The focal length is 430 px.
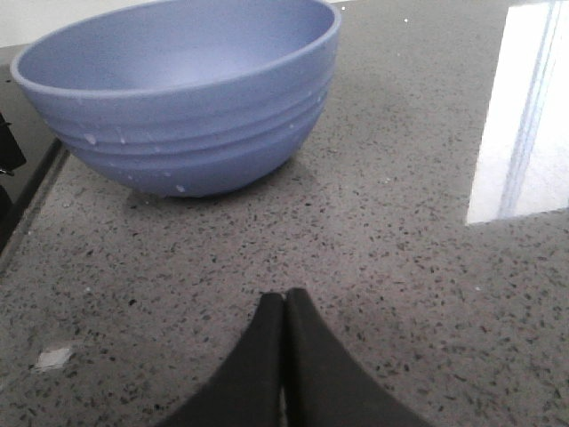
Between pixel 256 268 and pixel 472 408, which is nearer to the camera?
pixel 472 408

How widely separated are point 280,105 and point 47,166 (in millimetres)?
169

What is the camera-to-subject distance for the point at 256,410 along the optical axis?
0.064 meters

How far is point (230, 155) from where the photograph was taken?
6.83 inches

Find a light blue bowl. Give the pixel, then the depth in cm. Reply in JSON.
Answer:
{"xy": [182, 93], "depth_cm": 14.9}

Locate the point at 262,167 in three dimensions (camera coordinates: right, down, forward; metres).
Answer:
(-0.011, -0.016, 0.192)

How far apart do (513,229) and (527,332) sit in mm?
52

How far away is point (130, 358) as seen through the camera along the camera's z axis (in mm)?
151

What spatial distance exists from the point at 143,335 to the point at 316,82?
0.391 feet

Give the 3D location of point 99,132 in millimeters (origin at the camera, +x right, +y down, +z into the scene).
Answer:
(-68, -26, 157)

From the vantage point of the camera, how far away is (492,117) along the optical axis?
0.869 ft

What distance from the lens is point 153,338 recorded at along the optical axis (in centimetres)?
15.7

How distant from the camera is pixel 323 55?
6.90 inches

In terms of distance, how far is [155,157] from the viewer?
16.2 cm

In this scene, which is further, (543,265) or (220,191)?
(220,191)

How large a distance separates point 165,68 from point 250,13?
0.202 ft

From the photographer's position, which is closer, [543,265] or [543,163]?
[543,265]

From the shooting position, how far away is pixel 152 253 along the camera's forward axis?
0.194 meters
